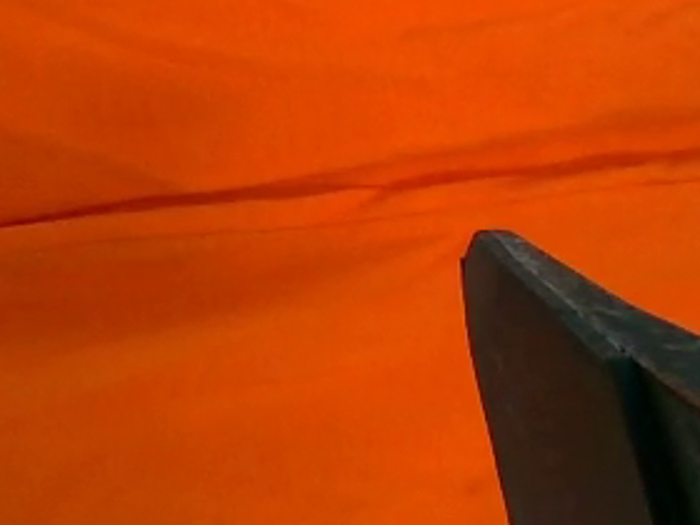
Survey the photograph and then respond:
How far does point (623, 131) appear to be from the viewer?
0.849 ft

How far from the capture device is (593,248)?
0.261m

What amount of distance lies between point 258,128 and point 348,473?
0.089m

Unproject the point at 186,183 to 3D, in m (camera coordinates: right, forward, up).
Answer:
(-0.040, 0.236, 0.019)

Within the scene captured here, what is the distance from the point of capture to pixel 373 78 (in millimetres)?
245

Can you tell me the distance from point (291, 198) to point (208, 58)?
4.0cm

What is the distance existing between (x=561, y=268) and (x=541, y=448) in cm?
2.3

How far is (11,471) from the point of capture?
236mm

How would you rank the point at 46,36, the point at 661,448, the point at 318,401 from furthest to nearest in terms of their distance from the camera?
the point at 318,401 > the point at 46,36 > the point at 661,448

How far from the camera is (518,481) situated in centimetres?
13.1

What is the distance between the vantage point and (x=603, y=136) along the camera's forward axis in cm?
25.8

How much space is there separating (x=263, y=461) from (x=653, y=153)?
126 mm

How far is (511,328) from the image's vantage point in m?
0.131

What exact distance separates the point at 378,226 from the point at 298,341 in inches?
1.37

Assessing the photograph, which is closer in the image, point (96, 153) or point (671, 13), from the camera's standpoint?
point (96, 153)

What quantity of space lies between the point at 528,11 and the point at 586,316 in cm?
15.8

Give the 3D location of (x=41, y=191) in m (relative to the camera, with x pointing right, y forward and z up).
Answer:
(-0.074, 0.230, 0.017)

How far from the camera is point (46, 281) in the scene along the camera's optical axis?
0.232m

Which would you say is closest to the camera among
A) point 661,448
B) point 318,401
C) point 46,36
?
point 661,448

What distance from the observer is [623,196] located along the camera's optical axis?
0.860ft

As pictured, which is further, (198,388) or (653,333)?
(198,388)

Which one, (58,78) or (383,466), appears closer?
(58,78)

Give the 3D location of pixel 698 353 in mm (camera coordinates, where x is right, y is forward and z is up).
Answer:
(33, 102, -8)
